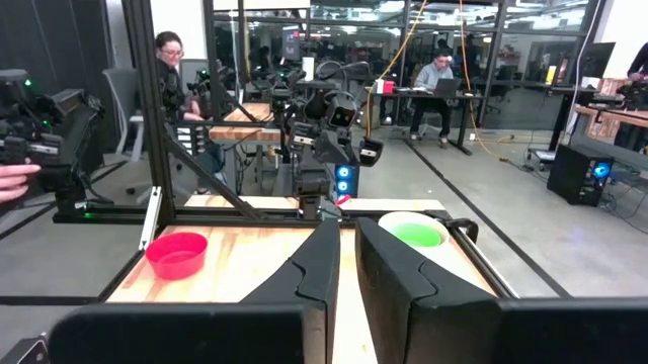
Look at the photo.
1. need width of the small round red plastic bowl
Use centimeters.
roughly 12.1 cm
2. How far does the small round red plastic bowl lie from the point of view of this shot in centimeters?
roughly 71.8 cm
